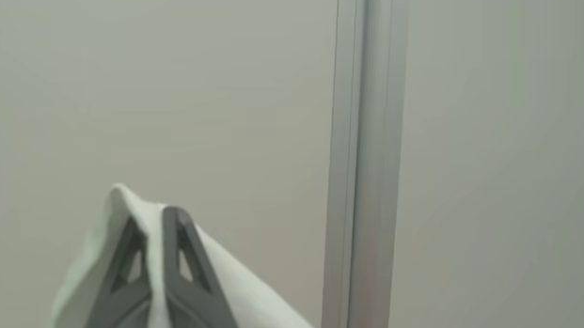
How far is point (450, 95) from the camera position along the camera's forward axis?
47.3cm

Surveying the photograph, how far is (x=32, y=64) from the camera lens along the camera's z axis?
0.32 m

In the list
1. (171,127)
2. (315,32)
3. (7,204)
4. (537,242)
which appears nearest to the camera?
(7,204)

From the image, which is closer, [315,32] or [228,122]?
[228,122]

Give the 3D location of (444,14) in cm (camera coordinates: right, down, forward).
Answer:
(13.4, -13.5, 47.2)

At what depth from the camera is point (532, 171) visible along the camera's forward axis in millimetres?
508

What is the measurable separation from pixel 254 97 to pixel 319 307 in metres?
0.19

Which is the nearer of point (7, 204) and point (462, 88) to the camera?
point (7, 204)

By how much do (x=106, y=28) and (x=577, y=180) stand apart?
1.556 feet

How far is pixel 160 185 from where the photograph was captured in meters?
0.36

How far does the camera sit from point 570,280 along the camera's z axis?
52.0 centimetres

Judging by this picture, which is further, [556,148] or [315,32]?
[556,148]

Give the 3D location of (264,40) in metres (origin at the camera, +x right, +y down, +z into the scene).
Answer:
(-0.024, -0.104, 0.403)

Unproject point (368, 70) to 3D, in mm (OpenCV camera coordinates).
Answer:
(67, -86, 461)

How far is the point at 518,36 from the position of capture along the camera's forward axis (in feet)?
1.65

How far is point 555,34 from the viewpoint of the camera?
1.698 ft

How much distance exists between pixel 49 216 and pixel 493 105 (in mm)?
414

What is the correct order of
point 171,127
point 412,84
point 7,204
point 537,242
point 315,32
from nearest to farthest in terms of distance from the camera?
point 7,204
point 171,127
point 315,32
point 412,84
point 537,242

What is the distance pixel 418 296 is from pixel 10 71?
39.8cm

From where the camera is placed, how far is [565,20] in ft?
1.72

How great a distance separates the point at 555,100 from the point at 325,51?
0.24 meters

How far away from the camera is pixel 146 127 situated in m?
0.35

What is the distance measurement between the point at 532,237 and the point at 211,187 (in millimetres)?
321
